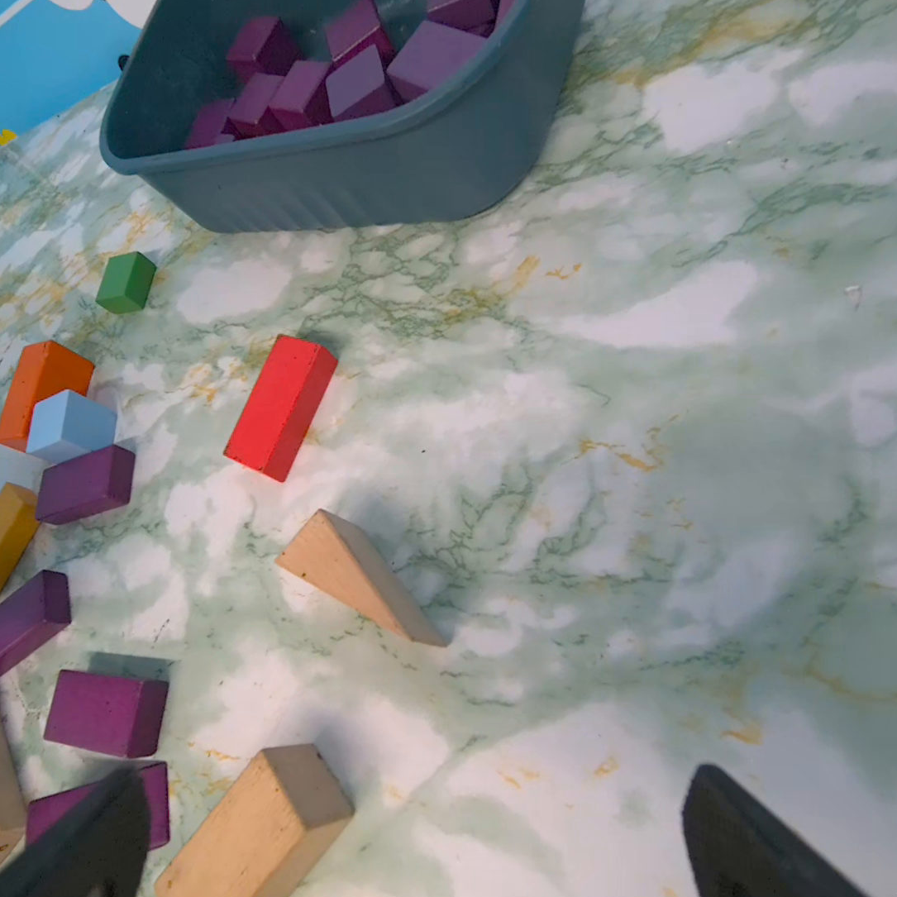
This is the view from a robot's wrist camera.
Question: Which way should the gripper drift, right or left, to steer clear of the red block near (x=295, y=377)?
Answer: right

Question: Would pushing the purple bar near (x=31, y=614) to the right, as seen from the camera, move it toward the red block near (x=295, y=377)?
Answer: yes

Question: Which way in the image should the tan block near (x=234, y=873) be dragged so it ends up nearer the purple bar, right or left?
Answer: left

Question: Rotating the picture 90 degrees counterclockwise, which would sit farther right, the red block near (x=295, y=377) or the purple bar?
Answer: the purple bar

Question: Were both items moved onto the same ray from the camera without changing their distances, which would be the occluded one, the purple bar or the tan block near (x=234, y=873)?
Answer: the purple bar

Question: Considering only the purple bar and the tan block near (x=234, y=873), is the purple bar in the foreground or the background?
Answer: the background

